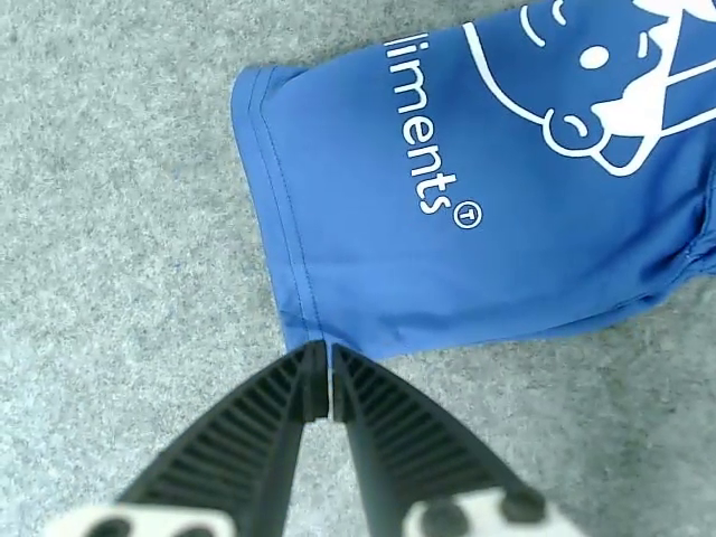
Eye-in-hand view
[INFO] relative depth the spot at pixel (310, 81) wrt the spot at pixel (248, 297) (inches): -1.4
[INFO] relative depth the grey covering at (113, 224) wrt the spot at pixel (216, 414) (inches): 5.1
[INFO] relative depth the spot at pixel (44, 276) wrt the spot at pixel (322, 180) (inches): 1.7
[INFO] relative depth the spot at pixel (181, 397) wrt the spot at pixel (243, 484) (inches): 6.6
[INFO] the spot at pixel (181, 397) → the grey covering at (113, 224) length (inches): 3.5
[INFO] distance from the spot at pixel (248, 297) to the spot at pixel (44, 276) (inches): 3.8
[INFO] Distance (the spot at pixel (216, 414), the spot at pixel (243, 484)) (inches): 0.8
